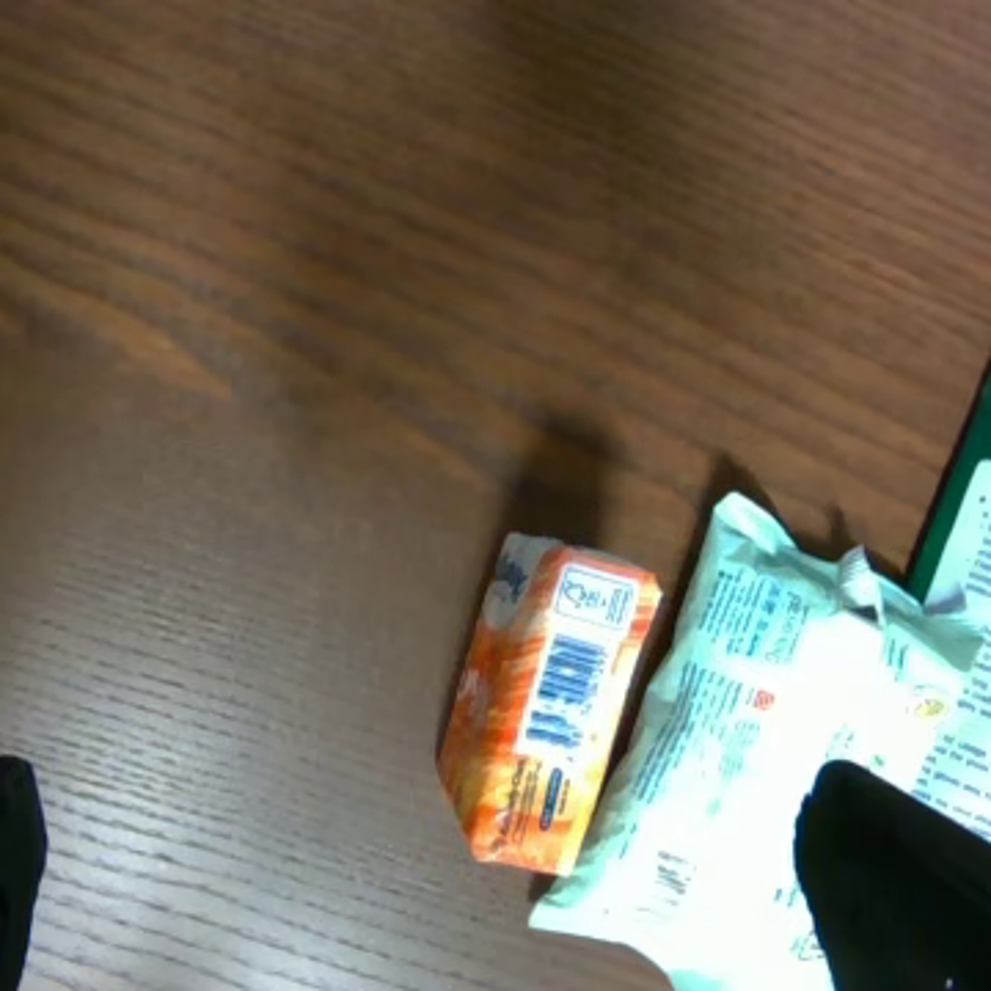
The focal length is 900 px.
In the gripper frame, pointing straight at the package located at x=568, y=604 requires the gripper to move down.
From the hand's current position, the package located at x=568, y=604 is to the right.
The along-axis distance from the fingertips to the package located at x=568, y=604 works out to 10.1 cm.
